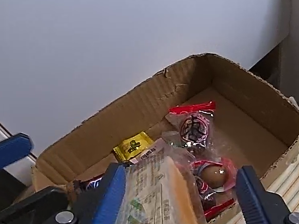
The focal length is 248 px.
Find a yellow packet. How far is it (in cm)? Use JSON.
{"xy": [133, 147], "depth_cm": 29.1}
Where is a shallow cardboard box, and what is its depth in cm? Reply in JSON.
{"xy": [241, 82], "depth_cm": 28.1}
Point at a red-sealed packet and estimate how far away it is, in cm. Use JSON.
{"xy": [195, 125], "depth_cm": 26.0}
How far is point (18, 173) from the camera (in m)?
0.28
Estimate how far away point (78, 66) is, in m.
0.29
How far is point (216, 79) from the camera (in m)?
0.33
